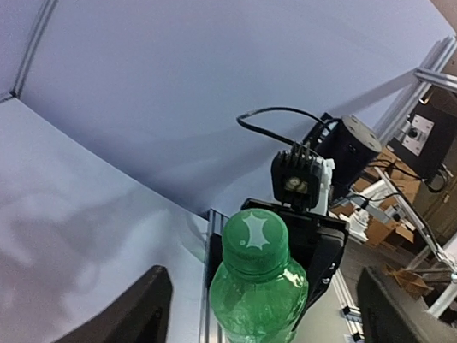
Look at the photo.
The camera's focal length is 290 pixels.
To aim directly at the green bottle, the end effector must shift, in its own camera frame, down.
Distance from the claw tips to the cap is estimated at 0.027 m.
